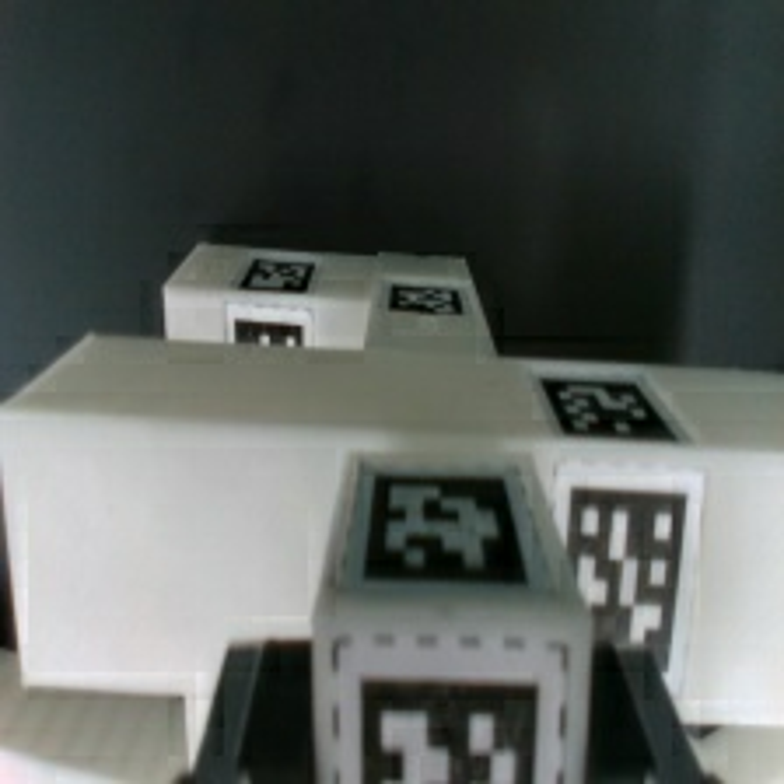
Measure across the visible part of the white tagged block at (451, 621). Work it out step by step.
Actual size ≈ 3.0 cm
Edges: (316, 621), (589, 621)
Apparent size = 589 − 316 = 273 px
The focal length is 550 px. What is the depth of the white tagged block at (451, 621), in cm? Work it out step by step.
Depth = focal length × actual size ÷ apparent size = 550 × 3.0 ÷ 273 = 6.0 cm
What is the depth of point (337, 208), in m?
0.186
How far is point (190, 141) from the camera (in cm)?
18.3
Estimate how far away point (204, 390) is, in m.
0.103
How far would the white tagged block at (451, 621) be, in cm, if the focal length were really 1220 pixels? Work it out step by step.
Depth = focal length × actual size ÷ apparent size = 1220 × 3.0 ÷ 273 = 13.4 cm
